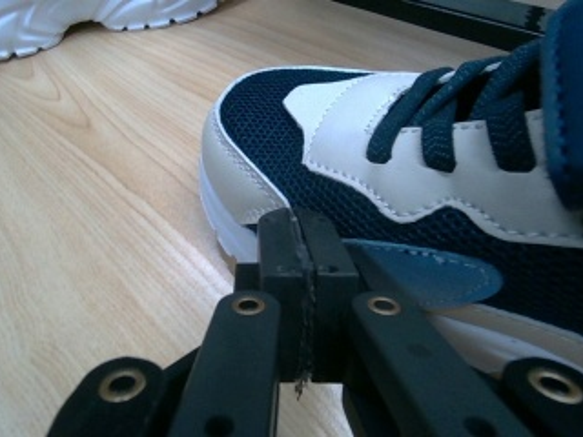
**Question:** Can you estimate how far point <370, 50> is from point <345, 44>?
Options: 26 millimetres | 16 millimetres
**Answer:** 16 millimetres

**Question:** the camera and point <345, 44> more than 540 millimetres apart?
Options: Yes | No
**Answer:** No

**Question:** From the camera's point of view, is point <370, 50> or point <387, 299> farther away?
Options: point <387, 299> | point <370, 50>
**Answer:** point <370, 50>

